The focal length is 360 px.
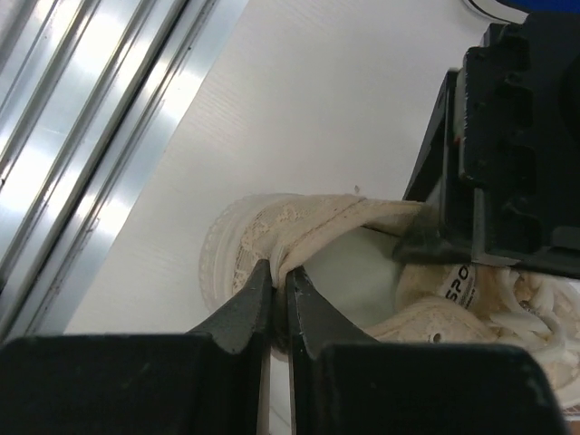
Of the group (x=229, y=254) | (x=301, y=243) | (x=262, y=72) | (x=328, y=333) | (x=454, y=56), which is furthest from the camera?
(x=454, y=56)

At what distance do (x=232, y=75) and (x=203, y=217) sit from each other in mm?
112

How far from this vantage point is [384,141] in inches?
11.99

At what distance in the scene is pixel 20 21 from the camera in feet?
0.748

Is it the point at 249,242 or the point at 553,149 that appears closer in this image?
the point at 553,149

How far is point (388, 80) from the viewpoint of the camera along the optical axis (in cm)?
29.4

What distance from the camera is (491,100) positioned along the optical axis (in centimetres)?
10.1

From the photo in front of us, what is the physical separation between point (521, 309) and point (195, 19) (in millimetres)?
276

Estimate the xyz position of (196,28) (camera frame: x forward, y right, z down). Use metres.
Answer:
(0.258, -0.069, -0.141)

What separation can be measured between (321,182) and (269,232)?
158 millimetres

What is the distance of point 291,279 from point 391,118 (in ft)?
0.754

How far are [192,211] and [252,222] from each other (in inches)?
5.48

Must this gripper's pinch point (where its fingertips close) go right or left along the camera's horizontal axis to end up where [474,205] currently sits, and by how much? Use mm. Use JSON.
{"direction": "right", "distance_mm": 52}

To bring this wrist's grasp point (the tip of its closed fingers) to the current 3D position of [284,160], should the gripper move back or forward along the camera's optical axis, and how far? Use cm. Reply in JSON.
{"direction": "forward", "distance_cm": 14.0}

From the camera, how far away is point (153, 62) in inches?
10.19

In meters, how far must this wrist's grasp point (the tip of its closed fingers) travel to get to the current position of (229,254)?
0.025

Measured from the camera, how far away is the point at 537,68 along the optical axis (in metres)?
0.099

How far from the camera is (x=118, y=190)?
10.69 inches

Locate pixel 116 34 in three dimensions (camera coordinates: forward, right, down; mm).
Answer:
(243, -120, -129)

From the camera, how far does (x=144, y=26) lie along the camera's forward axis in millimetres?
246

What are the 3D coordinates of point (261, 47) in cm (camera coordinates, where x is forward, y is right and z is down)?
(26.7, -2.2, -13.1)

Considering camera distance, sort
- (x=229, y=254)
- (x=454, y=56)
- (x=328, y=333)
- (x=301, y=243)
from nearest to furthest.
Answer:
(x=328, y=333), (x=301, y=243), (x=229, y=254), (x=454, y=56)

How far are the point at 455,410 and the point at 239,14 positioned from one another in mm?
291

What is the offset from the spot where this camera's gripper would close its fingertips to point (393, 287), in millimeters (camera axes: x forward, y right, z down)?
(27, 55, 13)

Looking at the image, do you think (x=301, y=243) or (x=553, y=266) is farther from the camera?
(x=301, y=243)

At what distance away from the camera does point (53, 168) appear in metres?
0.250

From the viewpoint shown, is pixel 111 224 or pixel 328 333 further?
pixel 111 224
